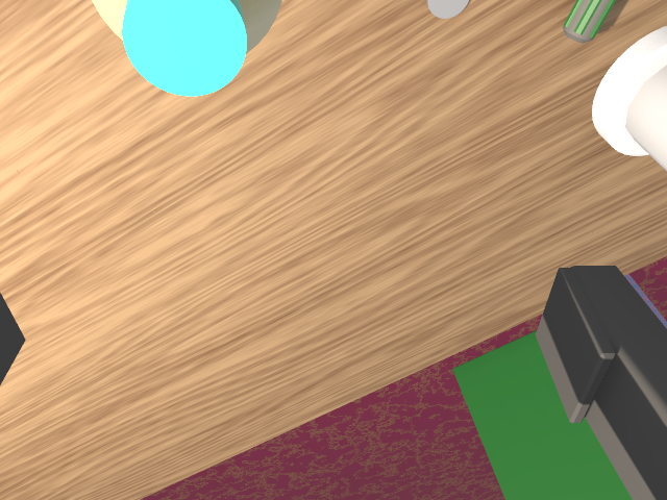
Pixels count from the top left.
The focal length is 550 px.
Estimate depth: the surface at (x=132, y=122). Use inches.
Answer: 12.7
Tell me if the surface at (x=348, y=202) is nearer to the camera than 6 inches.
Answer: no
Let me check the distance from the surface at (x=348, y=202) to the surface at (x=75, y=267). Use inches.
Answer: 7.9
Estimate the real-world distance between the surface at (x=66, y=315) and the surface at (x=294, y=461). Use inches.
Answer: 83.4
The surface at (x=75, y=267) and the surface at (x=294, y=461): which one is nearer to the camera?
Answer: surface at (x=75, y=267)
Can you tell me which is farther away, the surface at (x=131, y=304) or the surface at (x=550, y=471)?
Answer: surface at (x=550, y=471)
